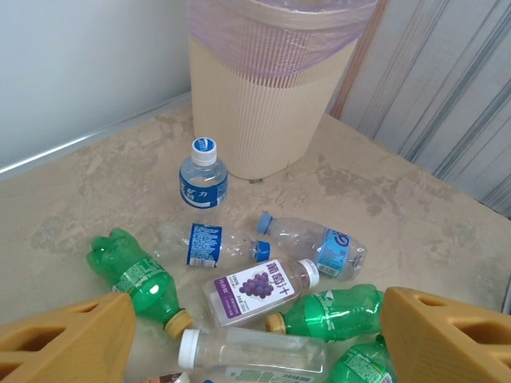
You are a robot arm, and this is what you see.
<question>Along the camera's left-right direction, which way would the green bottle at (137,275) have to move to get farther from the purple-label bottle at (260,287): right or left?
A) right
B) left</question>
<answer>B) left</answer>
<question>To bring the green bottle at (137,275) into the middle of the view after focusing on the purple-label bottle at (260,287), should I tell the operator to pan right or left?
A) left
B) right</question>
<answer>A) left</answer>
